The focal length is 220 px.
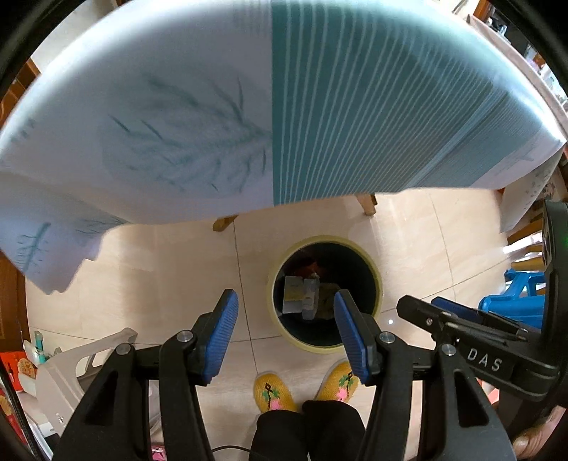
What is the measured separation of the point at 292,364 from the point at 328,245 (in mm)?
404

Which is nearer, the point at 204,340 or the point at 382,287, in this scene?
the point at 204,340

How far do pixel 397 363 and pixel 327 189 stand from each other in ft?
0.401

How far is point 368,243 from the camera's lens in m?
0.687

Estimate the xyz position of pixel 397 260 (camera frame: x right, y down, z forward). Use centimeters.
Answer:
(39.1, 6.9, 67.6)

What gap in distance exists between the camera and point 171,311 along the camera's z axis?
628 millimetres

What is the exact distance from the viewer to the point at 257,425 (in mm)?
432

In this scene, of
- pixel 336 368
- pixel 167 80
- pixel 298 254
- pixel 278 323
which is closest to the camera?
pixel 167 80

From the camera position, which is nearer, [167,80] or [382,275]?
[167,80]

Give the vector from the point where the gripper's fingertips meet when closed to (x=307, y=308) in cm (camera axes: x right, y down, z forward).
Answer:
(6.5, 14.7, 42.7)

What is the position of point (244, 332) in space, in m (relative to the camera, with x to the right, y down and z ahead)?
(-0.118, 0.283, 0.622)

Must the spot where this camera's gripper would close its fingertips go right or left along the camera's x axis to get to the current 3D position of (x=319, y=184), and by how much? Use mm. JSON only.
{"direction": "right", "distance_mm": 25}

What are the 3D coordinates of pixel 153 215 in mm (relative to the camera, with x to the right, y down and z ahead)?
(-98, -19, 143)

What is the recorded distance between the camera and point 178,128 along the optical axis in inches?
2.83

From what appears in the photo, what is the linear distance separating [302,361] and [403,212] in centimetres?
62.5

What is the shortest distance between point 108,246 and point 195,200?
0.841m

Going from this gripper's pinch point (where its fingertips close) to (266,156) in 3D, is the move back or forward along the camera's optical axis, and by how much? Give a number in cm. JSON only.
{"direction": "back", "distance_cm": 2.6}

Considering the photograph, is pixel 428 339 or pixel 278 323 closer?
pixel 278 323

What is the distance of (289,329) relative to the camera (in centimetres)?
45.1

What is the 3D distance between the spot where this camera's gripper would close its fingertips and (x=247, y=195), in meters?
0.069

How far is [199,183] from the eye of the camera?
0.376 feet

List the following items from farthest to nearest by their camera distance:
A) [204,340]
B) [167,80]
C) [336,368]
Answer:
[336,368] > [204,340] > [167,80]

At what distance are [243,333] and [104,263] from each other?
0.624 metres

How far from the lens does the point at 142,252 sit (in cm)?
67.1

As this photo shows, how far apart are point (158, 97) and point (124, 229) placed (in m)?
0.859

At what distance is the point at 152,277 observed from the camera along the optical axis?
2.136 ft

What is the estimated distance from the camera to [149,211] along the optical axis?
136 millimetres
